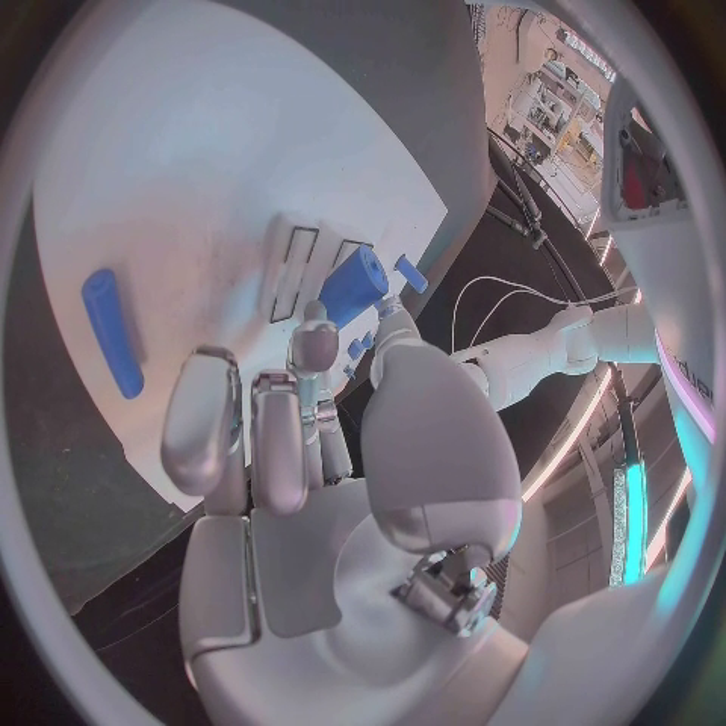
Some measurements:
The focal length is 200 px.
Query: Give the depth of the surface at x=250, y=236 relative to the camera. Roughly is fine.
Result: Somewhere near 0.09 m.
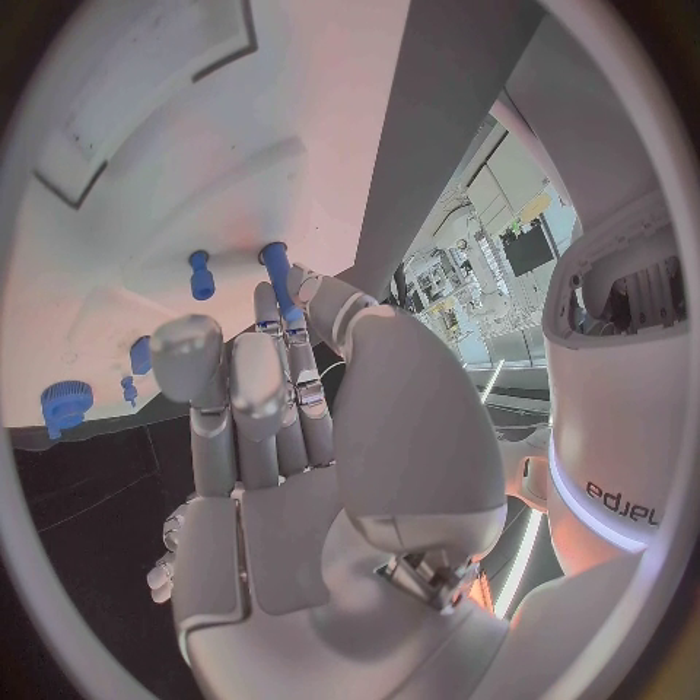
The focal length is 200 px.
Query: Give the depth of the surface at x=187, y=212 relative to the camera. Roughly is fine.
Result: Somewhere near 0.07 m.
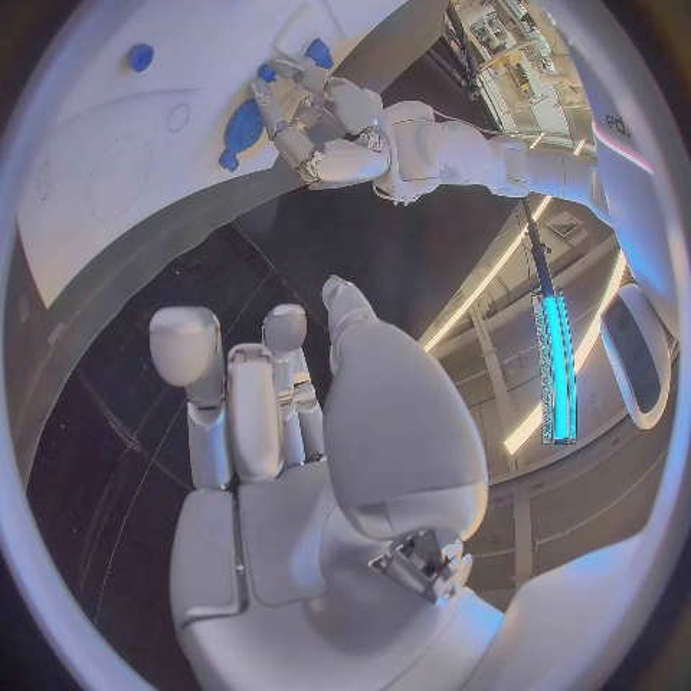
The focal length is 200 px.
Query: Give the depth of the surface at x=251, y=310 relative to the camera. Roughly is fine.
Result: Somewhere near 0.80 m.
